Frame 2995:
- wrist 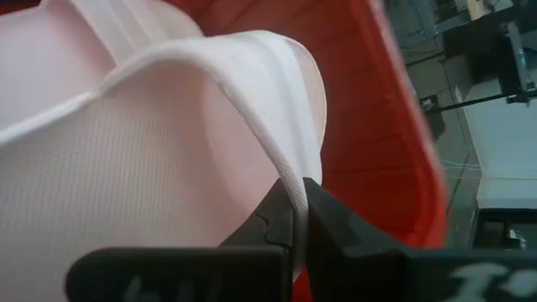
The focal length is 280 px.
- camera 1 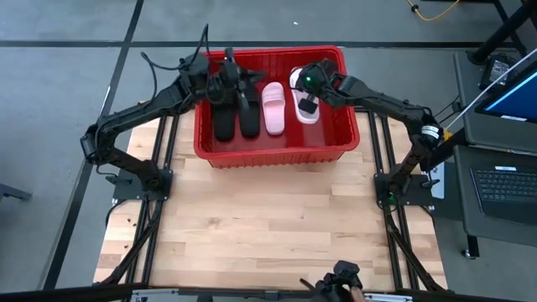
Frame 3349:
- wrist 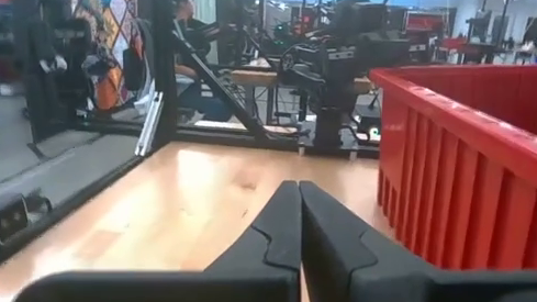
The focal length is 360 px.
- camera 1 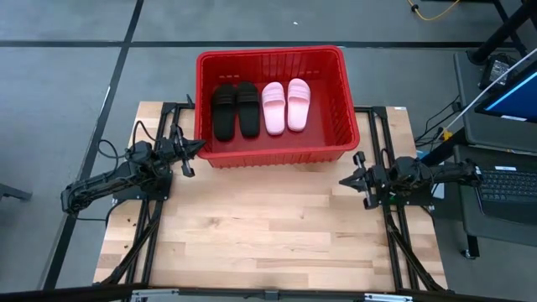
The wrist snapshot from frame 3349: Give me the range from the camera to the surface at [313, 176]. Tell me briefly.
It's 66 cm away.

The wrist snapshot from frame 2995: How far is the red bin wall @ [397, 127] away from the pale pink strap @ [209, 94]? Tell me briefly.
It's about 18 cm.

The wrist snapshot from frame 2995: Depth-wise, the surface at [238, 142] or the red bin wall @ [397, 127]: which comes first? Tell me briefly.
The surface at [238, 142], by the look of it.

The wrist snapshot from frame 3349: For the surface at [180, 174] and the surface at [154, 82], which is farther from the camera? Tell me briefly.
I'd go with the surface at [154, 82].

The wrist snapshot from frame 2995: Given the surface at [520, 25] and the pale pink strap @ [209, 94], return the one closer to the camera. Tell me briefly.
Pretty sure it's the pale pink strap @ [209, 94].

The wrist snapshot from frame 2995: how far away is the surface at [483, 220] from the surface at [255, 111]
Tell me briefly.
That's roughly 552 cm.

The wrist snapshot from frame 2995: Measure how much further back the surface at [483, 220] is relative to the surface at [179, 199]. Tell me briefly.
Roughly 419 cm farther from the camera.

